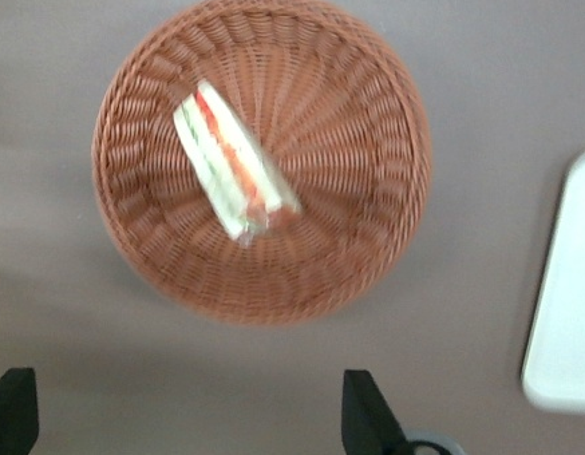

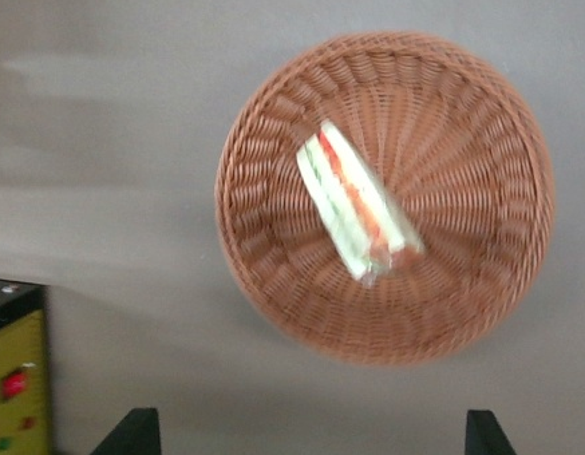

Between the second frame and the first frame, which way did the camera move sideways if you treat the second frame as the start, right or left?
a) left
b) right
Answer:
b) right
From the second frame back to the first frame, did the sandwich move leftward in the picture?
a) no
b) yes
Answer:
b) yes
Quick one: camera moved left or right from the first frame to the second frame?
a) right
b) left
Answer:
b) left
